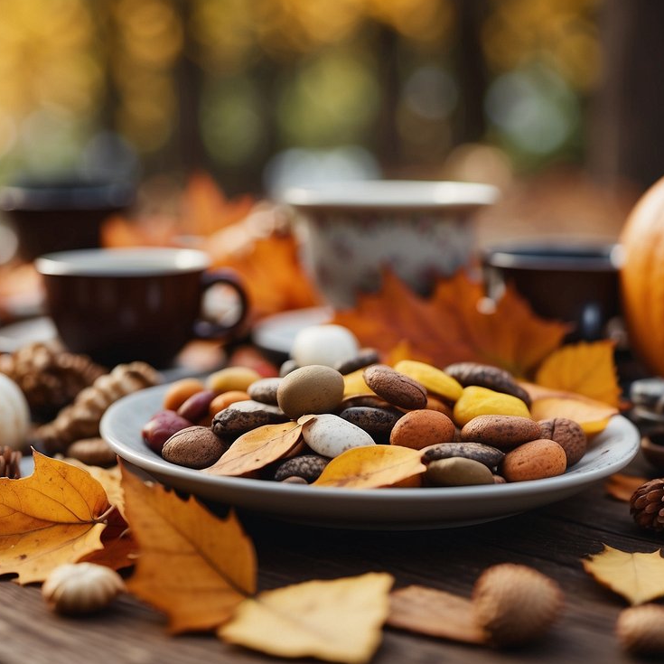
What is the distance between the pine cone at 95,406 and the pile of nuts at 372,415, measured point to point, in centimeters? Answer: The distance separating the pine cone at 95,406 and the pile of nuts at 372,415 is roughly 15.6 cm.
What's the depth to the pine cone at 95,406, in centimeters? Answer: The range from the camera to the pine cone at 95,406 is 67.3 cm.
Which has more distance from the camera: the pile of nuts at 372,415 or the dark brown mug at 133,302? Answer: Seen from the camera, of the dark brown mug at 133,302 and the pile of nuts at 372,415 the further one is the dark brown mug.
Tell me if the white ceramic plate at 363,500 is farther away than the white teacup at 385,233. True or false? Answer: false
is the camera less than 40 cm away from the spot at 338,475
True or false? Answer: false
